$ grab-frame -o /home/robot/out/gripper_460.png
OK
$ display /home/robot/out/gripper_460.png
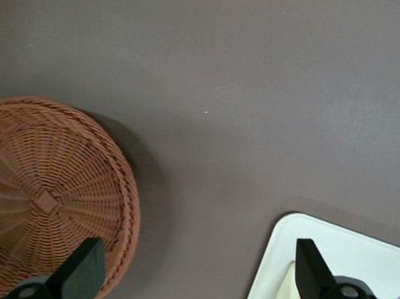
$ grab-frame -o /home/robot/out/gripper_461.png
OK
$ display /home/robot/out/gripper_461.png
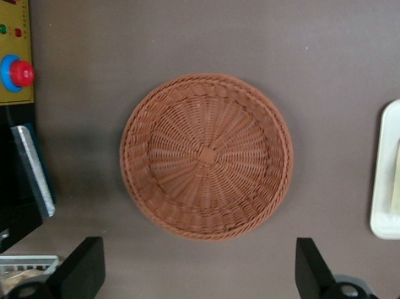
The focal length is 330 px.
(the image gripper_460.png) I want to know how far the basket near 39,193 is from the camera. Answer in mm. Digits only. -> 453
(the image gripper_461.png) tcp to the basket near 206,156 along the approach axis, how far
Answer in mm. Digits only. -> 421
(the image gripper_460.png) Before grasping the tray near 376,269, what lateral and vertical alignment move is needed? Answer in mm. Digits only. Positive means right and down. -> 216, 170
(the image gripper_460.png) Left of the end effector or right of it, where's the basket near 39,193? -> left
